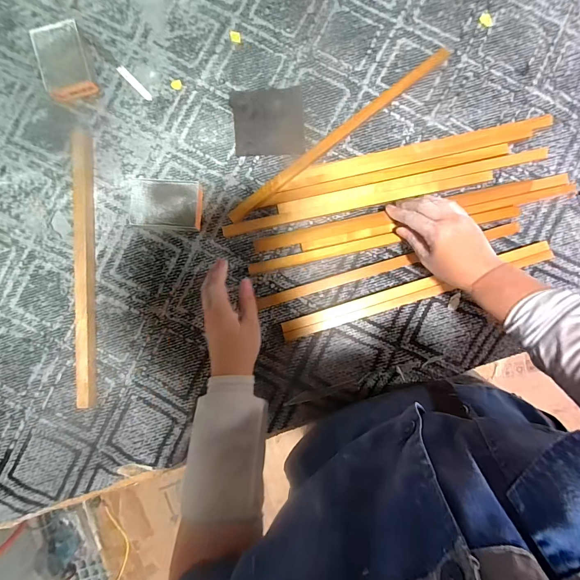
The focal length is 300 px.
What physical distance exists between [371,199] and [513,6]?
1.247 ft

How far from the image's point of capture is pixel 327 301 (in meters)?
0.469

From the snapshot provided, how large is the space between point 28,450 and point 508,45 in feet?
3.194

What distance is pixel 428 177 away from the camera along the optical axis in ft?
1.524

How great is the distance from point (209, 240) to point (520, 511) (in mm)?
443

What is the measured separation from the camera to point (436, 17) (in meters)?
0.477

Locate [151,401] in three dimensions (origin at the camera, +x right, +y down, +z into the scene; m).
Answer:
(-0.213, 0.170, 0.466)

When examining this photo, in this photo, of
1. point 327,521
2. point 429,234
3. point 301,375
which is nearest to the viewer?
point 327,521

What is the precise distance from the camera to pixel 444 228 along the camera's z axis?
0.372m

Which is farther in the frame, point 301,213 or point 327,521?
point 301,213

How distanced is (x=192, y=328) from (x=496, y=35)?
2.168ft

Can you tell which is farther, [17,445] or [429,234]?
[17,445]

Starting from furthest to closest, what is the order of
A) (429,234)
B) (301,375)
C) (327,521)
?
(301,375) > (429,234) > (327,521)

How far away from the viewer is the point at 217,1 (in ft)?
1.580

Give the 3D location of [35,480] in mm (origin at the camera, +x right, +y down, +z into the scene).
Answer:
(-385, 289, 460)

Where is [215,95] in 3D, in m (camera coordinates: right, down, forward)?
(-0.118, -0.306, 0.479)

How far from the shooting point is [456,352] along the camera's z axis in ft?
1.460

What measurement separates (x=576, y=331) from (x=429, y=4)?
1.727ft

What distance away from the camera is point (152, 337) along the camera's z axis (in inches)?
18.60

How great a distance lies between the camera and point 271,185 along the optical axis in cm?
44.4

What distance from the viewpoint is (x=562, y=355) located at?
0.934 feet

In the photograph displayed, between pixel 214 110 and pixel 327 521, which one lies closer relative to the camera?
pixel 327 521

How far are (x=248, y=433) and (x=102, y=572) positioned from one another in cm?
155.8
